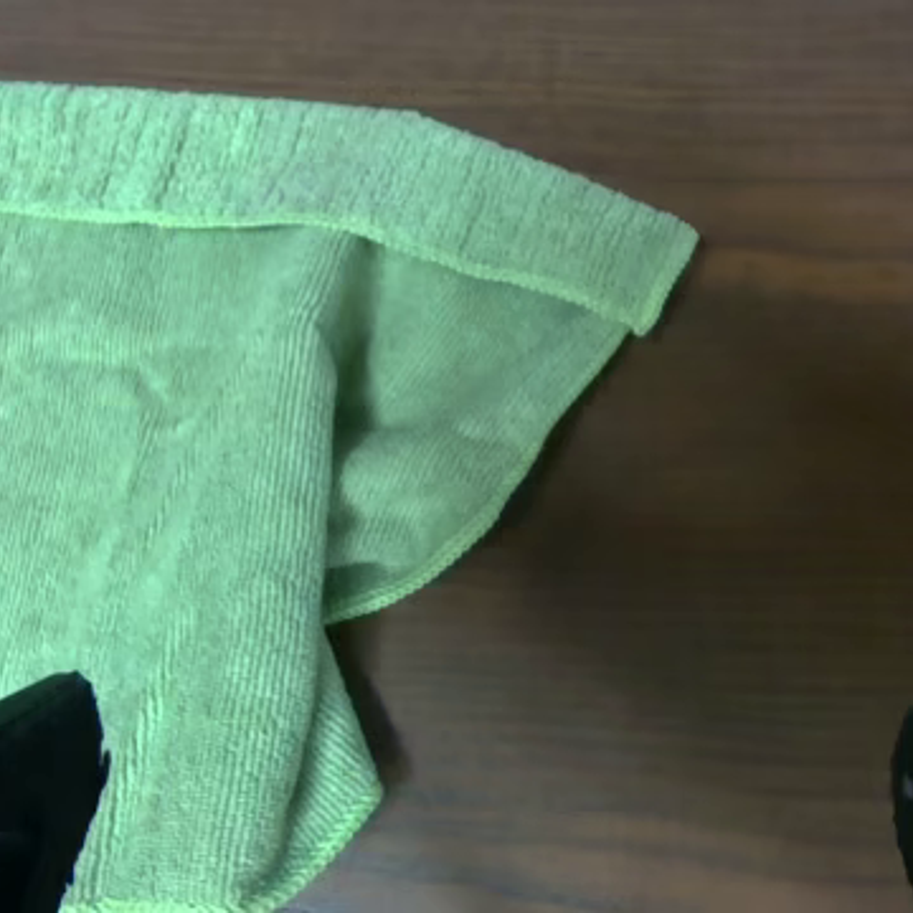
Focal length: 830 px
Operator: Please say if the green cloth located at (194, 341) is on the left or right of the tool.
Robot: left
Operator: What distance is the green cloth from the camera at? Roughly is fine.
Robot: 26 cm
